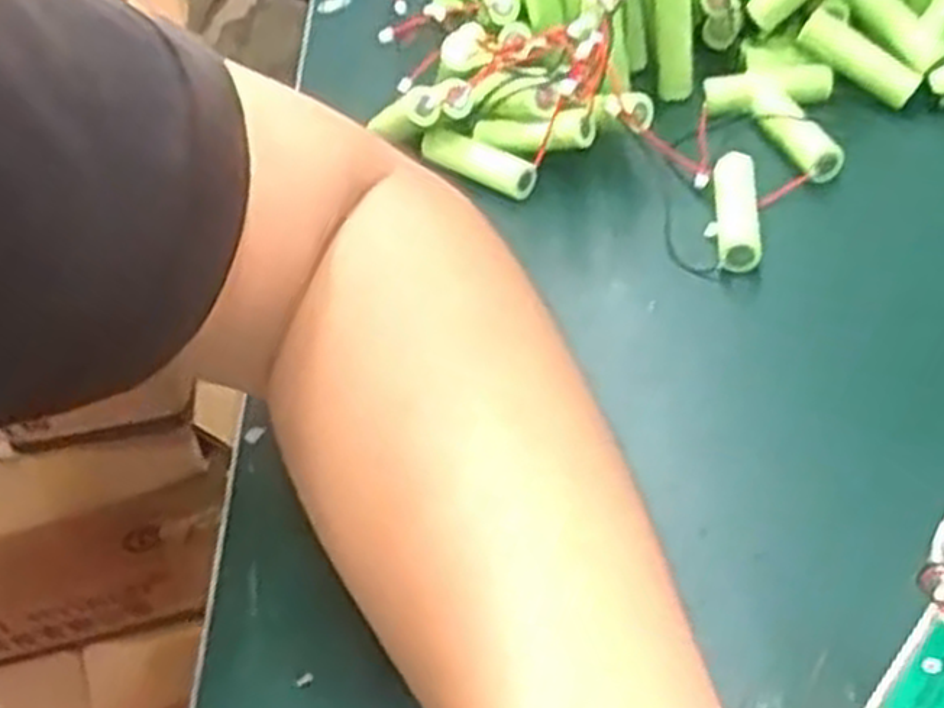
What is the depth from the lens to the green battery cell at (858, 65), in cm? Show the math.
Edges: (806, 22), (910, 100)
Real size across the view ≈ 5.1 cm
Size in pixels = sqrt((910 - 806)^2 + (100 - 22)^2) = 130 px
Focal length ≈ 1140 px
Distance = focal length * real size / size in pixels = 1140 * 5.1 / 130 = 44.7 cm
